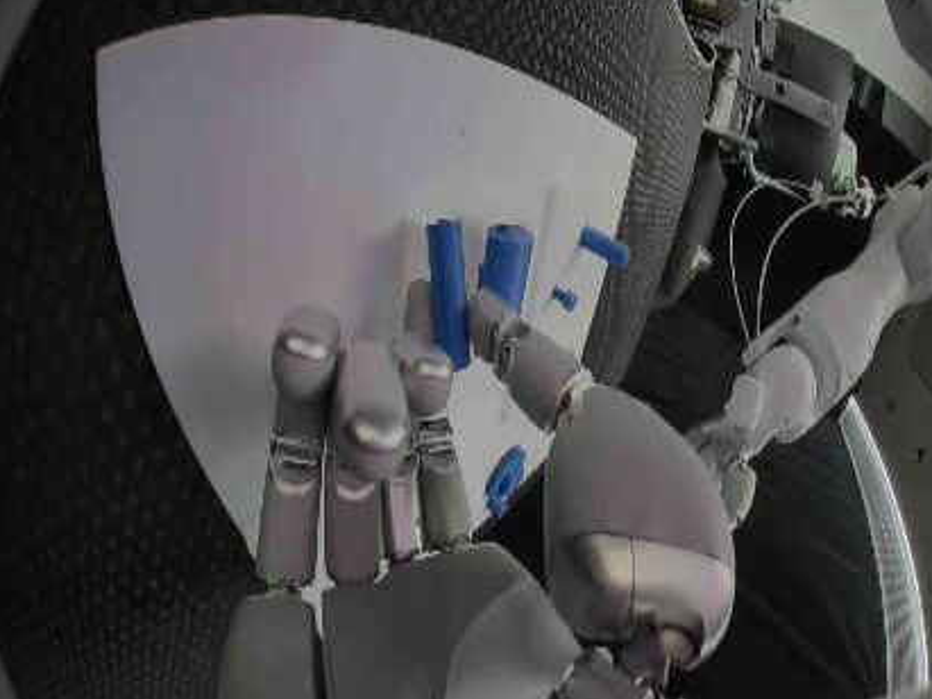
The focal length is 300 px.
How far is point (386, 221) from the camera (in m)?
0.12
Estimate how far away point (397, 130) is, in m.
0.11
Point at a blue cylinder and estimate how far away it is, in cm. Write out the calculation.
Pixel: (504, 268)
Endpoints: (483, 262), (528, 270)
Size in pixels = √((528 − 483)² + (270 − 262)²) = 46 px
True size ≈ 2.3 cm
Distance = focal length × true size / size in pixels = 300 × 2.3 / 46 = 15.0 cm
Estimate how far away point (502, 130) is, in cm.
14.2
